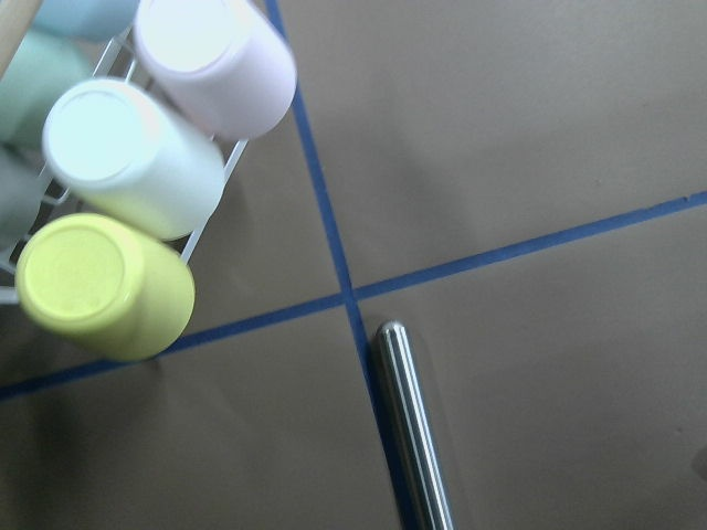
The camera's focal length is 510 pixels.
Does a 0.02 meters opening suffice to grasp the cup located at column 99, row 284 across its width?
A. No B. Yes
A
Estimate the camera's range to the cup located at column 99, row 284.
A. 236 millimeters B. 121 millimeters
A
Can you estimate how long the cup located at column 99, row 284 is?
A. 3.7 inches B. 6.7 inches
A
